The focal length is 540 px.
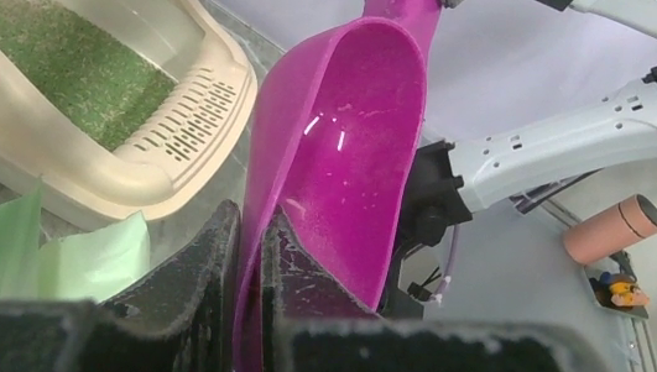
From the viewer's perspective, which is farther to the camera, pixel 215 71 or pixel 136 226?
pixel 215 71

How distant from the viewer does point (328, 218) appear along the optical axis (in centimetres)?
18.0

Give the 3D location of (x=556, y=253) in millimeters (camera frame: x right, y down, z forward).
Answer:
(361, 107, 900)

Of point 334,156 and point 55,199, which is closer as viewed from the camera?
point 334,156

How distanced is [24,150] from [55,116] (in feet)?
0.11

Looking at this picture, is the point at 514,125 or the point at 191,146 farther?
the point at 514,125

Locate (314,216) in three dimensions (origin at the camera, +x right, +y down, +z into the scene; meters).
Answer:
(-0.005, 0.010, 0.180)

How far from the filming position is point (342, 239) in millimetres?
176

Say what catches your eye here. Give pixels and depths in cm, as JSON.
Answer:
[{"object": "clean litter", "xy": [62, 59], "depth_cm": 53.1}]

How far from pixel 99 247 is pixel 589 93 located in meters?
0.74

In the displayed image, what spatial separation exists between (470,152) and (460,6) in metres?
0.29

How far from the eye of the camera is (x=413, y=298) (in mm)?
656

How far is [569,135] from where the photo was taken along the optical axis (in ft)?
1.67

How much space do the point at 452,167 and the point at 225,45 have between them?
26.4 cm

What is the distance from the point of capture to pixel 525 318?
0.76 metres

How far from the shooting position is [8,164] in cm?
37.4

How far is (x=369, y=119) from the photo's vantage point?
7.38 inches

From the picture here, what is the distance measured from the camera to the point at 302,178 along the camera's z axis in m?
0.18
